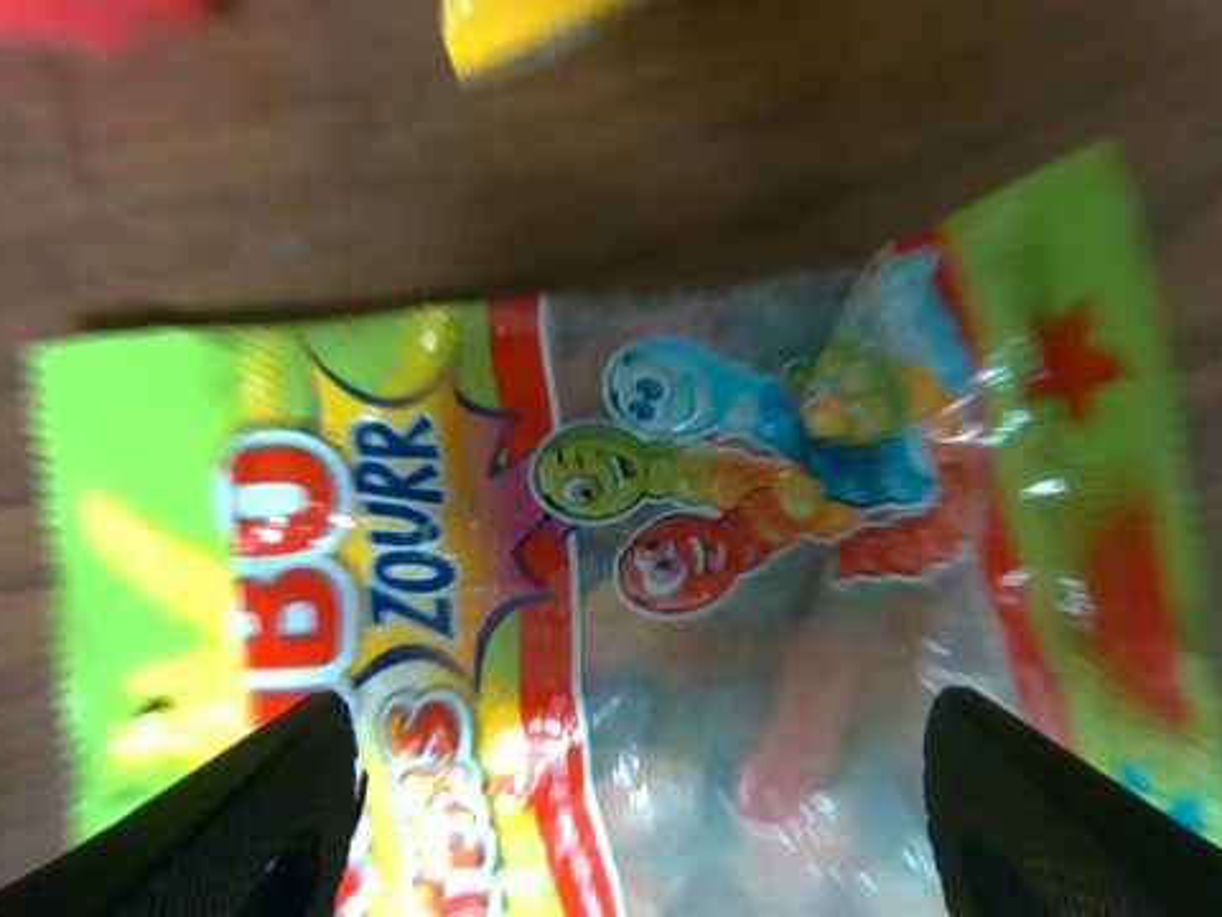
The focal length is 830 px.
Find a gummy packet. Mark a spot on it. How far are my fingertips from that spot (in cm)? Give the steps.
Where the fingertips would meet: pixel (627, 757), depth ≈ 9.5 cm
Gummy packet: pixel (632, 533), depth ≈ 13.0 cm
Ahead = object depth - fingertip depth = 13.0 - 9.5 = 3.5 cm
Right of the fingertips ≈ 0.1 cm
Down from the fingertips ≈ -2.2 cm
Total distance = √(ahead² + right² + down²) = √(3.5² + 0.1² + (-2.2)²) = 4.1 cm
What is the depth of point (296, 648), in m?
0.13
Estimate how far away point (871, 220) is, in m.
0.15
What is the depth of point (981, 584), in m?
0.12
